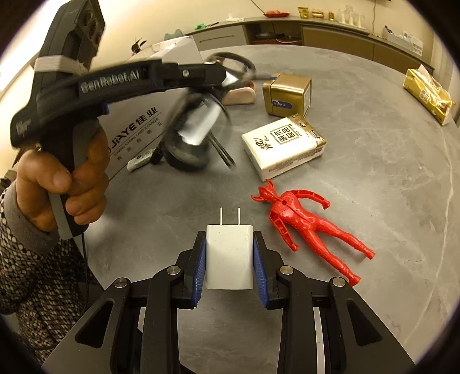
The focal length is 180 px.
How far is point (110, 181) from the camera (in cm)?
24.8
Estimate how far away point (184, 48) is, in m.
0.191
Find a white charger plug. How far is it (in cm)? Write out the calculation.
Pixel: (229, 243)
Edge pixels: (206, 248), (252, 248)
Apparent size = 252 − 206 = 46 px
Actual size ≈ 2.9 cm
Distance = focal length × actual size ÷ apparent size = 180 × 2.9 ÷ 46 = 11.3 cm
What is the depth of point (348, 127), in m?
0.179
